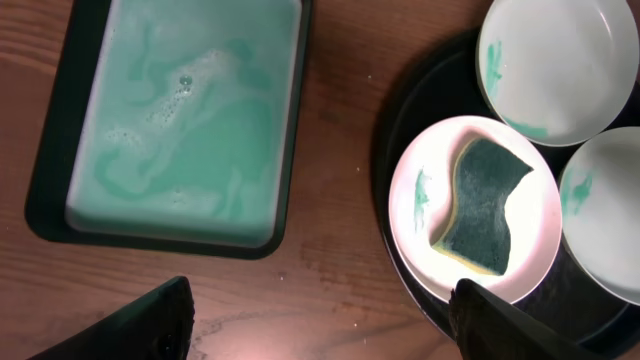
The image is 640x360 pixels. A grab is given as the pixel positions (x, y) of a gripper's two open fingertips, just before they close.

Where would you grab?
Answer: [[438, 201], [510, 223]]

